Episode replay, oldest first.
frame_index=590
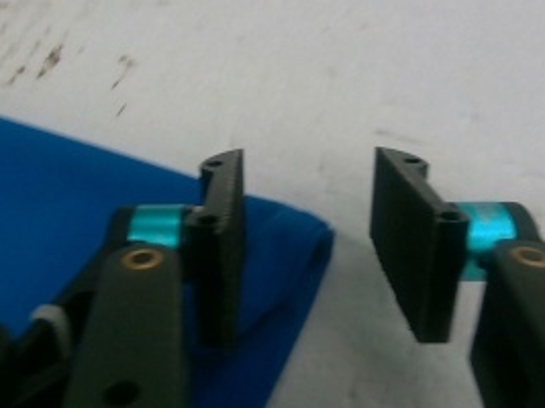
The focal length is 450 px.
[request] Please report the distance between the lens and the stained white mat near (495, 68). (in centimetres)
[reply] Approximately 13.0 centimetres.
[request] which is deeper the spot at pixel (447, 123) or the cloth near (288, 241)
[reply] The spot at pixel (447, 123) is deeper.
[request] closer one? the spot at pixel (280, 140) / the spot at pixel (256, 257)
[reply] The spot at pixel (256, 257), by the look of it.
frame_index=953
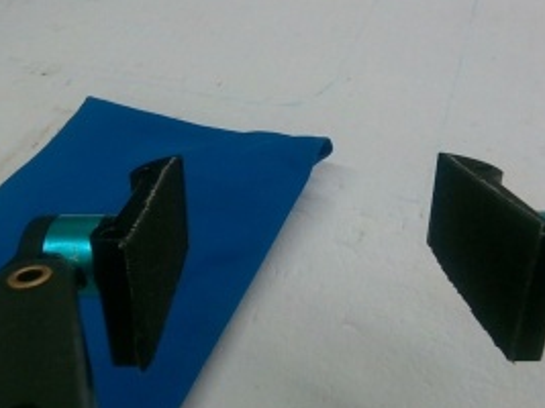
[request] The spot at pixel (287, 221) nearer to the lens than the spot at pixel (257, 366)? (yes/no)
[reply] no
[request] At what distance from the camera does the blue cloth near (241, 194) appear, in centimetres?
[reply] The depth is 22.4 centimetres.
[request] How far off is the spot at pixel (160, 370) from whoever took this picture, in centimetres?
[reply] Depth: 17.5 centimetres.
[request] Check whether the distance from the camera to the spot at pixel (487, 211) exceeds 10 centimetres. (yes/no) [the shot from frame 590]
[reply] no
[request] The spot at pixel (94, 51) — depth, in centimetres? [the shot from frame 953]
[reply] About 35.6 centimetres.
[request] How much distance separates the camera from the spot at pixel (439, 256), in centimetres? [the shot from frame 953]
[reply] 10.4 centimetres.
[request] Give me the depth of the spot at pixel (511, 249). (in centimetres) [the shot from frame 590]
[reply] Approximately 7.1 centimetres.
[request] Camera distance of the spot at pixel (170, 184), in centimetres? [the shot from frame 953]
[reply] About 9.8 centimetres.
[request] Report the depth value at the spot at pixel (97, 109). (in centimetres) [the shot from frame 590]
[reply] That's 14.8 centimetres.
